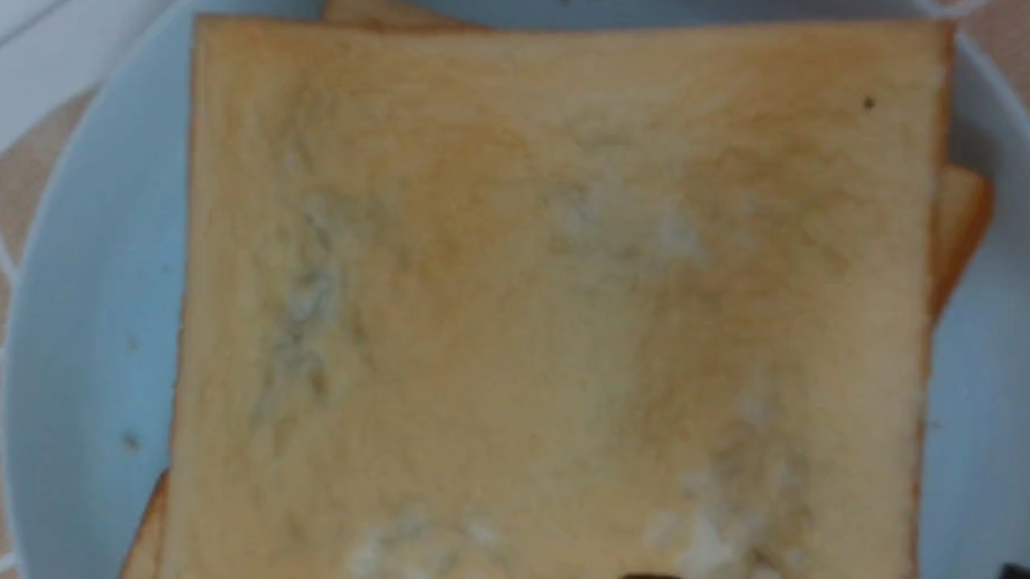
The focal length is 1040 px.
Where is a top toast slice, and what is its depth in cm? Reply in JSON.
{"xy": [542, 349], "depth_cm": 15.9}
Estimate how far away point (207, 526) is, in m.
0.169
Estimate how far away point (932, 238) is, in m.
0.149
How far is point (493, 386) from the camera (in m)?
0.161
